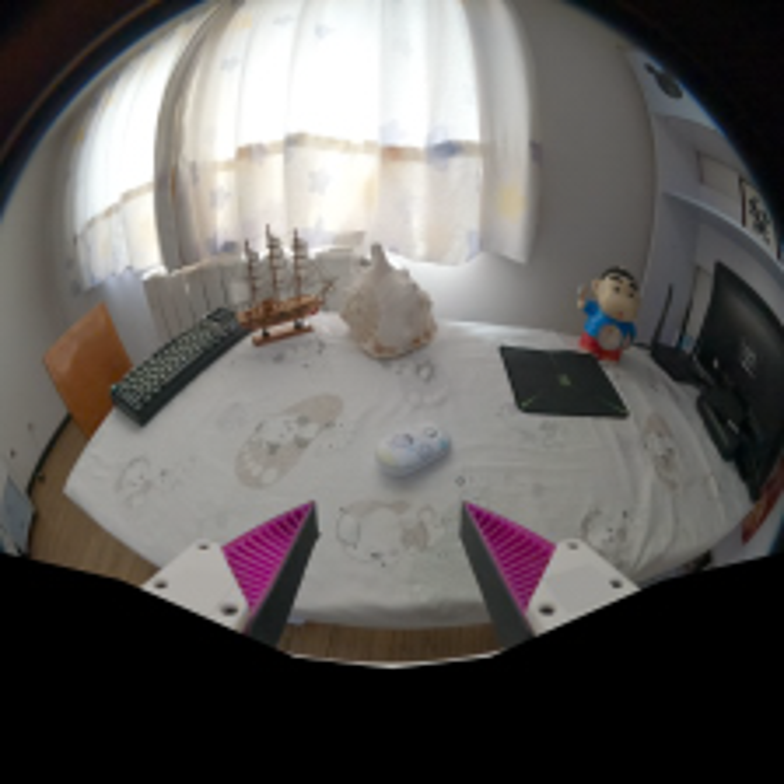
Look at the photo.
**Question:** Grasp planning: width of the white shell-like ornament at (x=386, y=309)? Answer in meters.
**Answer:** Somewhere near 0.17m.

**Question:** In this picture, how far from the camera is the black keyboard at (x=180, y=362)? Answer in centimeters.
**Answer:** It's roughly 46cm from the lens.

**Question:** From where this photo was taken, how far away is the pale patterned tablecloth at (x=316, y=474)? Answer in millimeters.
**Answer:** 359mm, roughly.

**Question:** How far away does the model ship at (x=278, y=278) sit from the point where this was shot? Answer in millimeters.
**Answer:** About 527mm from the camera.

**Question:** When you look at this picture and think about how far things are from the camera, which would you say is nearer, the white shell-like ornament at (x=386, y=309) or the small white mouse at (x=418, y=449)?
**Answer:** The small white mouse.

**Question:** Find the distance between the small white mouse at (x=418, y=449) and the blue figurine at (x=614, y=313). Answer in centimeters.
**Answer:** My estimate is 52cm.

